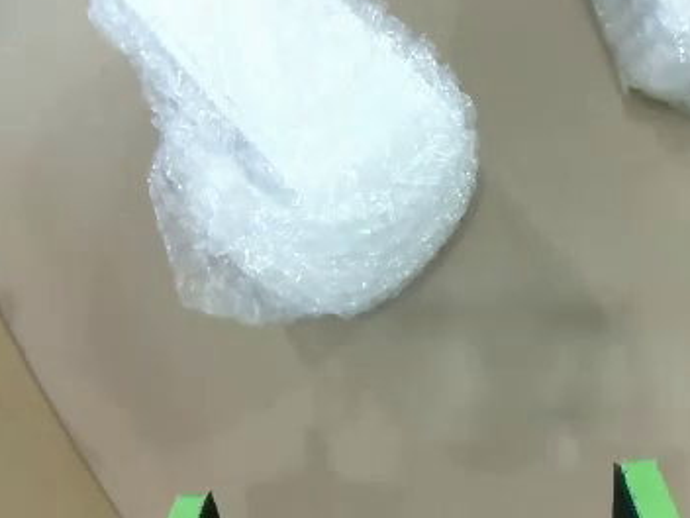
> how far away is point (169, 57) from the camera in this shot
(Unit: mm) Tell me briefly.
About 194 millimeters from the camera.
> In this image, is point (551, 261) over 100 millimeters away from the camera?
Yes
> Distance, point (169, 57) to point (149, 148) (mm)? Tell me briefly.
roughly 100 millimeters
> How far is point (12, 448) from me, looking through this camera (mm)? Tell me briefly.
I'd say 244 millimeters.
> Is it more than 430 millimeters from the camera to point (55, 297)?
No
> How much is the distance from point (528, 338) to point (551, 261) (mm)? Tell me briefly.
They're about 28 millimeters apart.
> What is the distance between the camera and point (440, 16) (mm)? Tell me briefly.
It's roughly 265 millimeters from the lens.
